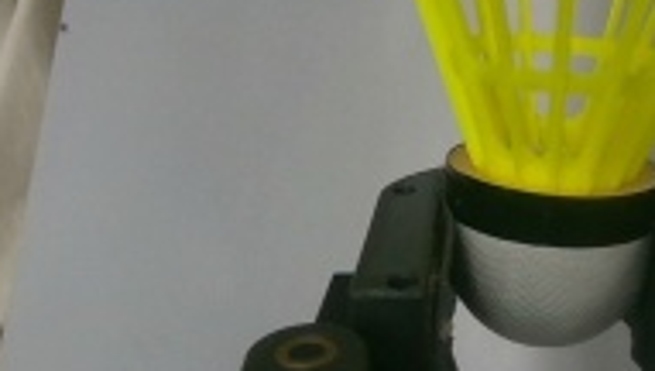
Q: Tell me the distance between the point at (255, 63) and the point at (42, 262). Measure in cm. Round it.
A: 8 cm.
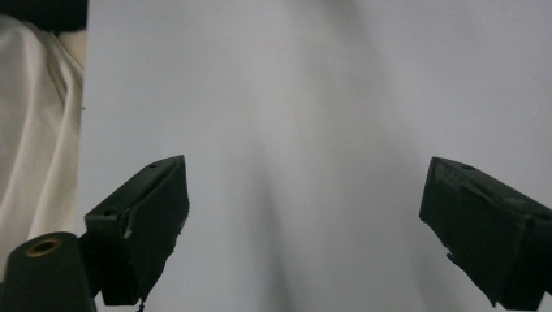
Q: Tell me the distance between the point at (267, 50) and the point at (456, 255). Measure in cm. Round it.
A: 19 cm.
